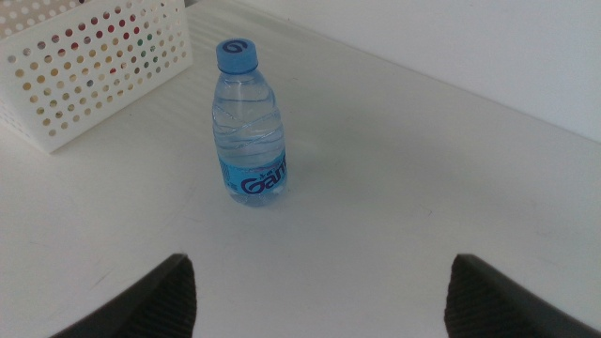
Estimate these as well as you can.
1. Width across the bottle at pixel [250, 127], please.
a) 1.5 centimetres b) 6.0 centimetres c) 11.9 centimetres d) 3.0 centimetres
b) 6.0 centimetres
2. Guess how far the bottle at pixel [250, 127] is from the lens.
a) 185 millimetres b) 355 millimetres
b) 355 millimetres
